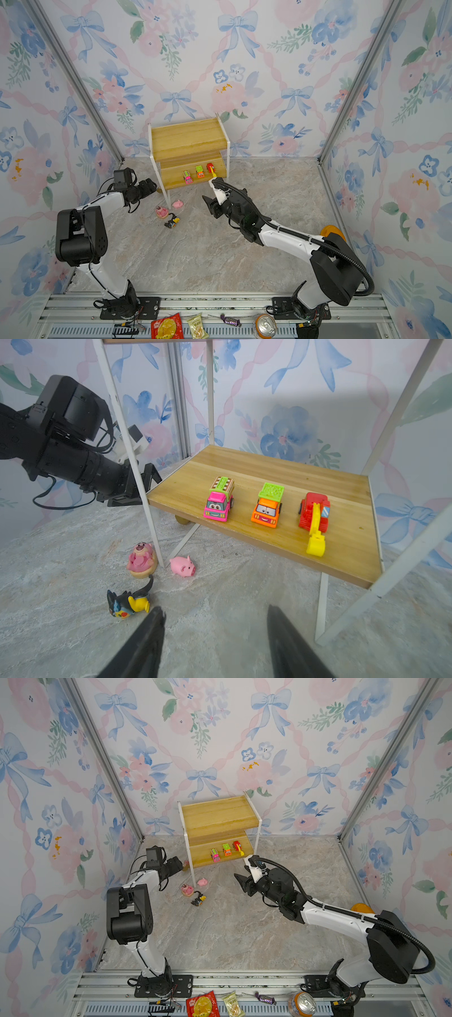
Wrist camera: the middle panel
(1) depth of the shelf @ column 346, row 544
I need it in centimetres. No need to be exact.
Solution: 21cm or so.
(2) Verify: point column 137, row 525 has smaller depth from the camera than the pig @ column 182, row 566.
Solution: No
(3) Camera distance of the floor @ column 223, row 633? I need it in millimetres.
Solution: Looks like 290mm.
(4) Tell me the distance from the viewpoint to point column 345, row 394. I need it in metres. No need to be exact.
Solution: That's 0.38m.
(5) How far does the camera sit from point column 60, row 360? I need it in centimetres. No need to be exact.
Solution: It's about 40cm away.
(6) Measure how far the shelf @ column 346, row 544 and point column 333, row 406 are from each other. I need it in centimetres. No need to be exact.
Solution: 31cm
